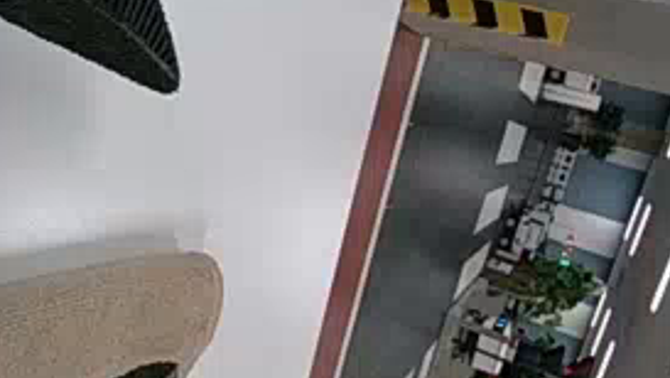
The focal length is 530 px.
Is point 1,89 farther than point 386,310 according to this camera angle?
No

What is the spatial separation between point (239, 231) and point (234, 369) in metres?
0.131

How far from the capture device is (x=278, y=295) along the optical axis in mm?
477

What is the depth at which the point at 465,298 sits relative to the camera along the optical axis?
7275 millimetres

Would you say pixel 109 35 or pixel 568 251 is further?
pixel 568 251

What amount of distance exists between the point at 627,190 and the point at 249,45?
14164mm

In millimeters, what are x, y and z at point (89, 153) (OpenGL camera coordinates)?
(-115, 16, -265)

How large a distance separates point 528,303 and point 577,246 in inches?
217.91

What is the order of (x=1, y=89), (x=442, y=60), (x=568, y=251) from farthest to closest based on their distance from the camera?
(x=568, y=251)
(x=442, y=60)
(x=1, y=89)

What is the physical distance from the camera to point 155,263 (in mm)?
296

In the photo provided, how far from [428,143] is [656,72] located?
1.923m

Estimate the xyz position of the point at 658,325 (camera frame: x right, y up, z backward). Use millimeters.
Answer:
(4501, -1887, -6825)

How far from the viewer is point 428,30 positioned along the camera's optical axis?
2.540 m

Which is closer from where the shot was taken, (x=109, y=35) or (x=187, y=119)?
(x=109, y=35)

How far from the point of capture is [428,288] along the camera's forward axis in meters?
5.191

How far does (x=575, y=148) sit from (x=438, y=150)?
1017.4cm

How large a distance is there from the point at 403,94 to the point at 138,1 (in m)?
2.936

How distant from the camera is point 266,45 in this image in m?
0.358

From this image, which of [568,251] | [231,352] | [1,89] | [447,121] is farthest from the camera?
[568,251]

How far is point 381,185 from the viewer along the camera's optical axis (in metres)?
3.193

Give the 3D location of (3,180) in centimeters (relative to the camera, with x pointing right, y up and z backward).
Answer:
(-13.5, 0.3, -23.2)

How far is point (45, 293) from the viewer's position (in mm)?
237

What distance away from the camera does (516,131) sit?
715.1cm
